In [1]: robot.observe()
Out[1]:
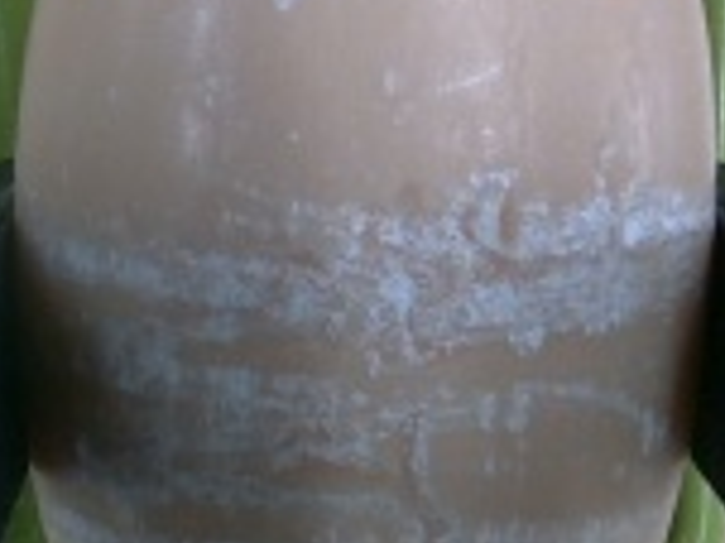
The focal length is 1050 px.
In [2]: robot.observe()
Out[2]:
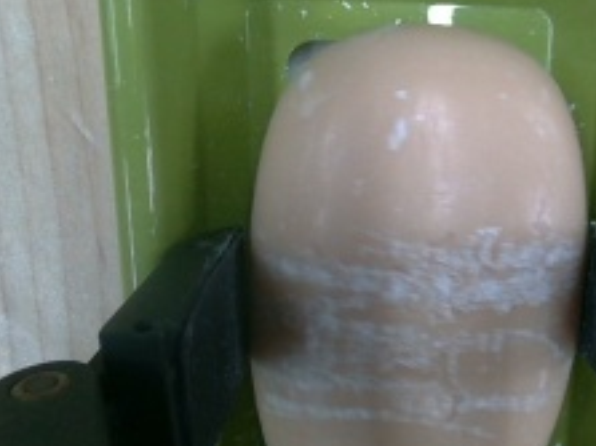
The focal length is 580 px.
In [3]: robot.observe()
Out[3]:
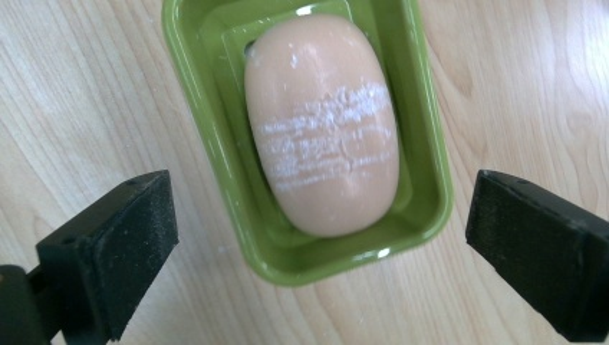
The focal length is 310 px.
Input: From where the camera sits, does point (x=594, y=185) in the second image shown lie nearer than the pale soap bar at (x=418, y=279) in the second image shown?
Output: No.
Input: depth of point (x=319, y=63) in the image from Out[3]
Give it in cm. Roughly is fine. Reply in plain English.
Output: Judging by eye, point (x=319, y=63) in the image from Out[3] is 11 cm from the camera.
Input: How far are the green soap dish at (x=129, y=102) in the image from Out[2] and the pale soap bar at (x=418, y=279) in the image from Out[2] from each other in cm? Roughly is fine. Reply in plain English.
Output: distance from the green soap dish at (x=129, y=102) in the image from Out[2] to the pale soap bar at (x=418, y=279) in the image from Out[2] is roughly 5 cm
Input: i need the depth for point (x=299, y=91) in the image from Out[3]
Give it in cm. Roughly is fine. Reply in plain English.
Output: Point (x=299, y=91) in the image from Out[3] appears at a camera distance of 11 cm.
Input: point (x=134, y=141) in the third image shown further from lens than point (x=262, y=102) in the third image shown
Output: Yes.
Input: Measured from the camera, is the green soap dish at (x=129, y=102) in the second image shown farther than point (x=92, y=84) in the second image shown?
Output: No.
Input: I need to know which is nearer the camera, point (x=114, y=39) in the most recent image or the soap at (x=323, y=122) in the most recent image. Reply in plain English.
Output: Of the soap at (x=323, y=122) in the most recent image and point (x=114, y=39) in the most recent image, the one nearer the lens is the soap at (x=323, y=122) in the most recent image.
